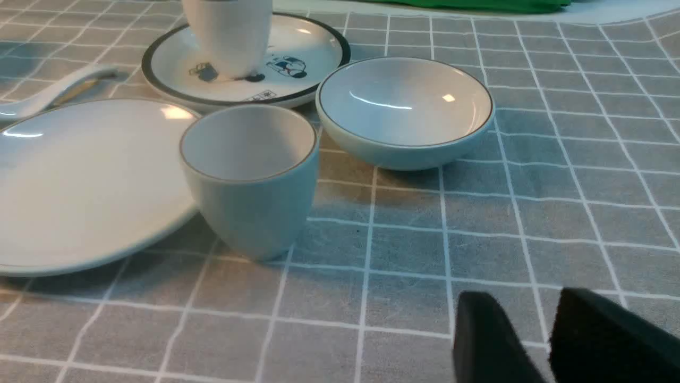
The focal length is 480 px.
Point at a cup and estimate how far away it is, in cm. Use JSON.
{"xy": [249, 181], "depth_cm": 22.9}
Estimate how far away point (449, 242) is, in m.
0.299
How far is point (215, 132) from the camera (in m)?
0.266
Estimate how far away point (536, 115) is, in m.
0.402
